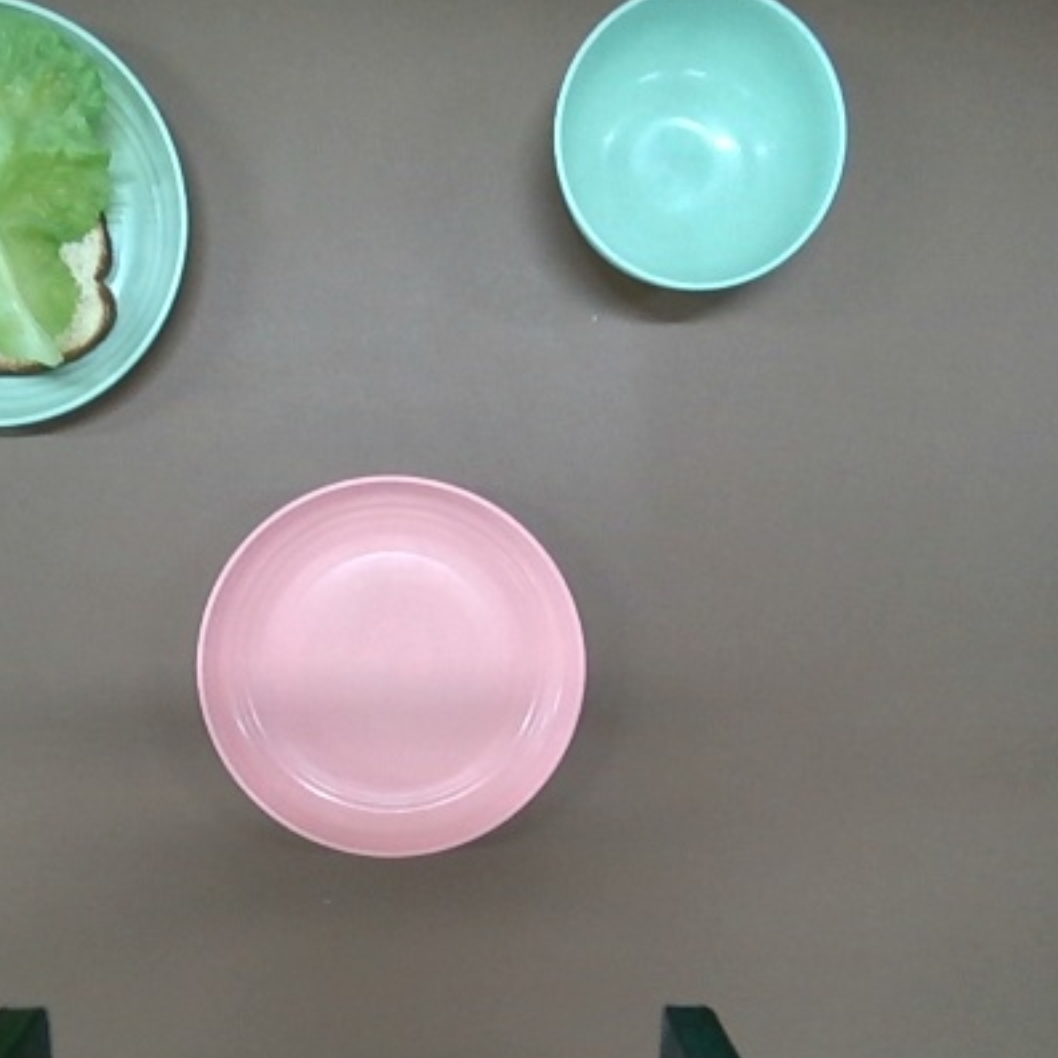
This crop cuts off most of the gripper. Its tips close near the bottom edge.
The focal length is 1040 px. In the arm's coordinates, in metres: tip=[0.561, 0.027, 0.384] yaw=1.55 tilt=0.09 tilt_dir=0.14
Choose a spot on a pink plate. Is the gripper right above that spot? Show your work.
Pink plate: pixel (393, 664)
Spot straight below the gripper: (394, 631)
Gap right in the picture ~ -0.001 m
Gap up in the picture ~ -0.018 m
Picture right, in the arm's axes = (cos(yaw), sin(yaw)) = (cos(1.55), sin(1.55)) = (0.021, 1.000)
Picture up, in the arm's axes = (-sin(yaw), cos(yaw)) = (-1.000, 0.021)
Move = gap right * picture right + gap up * picture up = -0.001 * (0.021, 1.000) + (-0.018) * (-1.000, 0.021) = (0.018, -0.001) m
Goal = tip + move = (0.561, 0.027) + (0.018, -0.001) = (0.579, 0.026) m
Distance to move = sqrt(0.018**2 + (-0.001)**2) = 0.018 m
Lined up (within 0.02 m)? 0.018 < 0.02, so yes
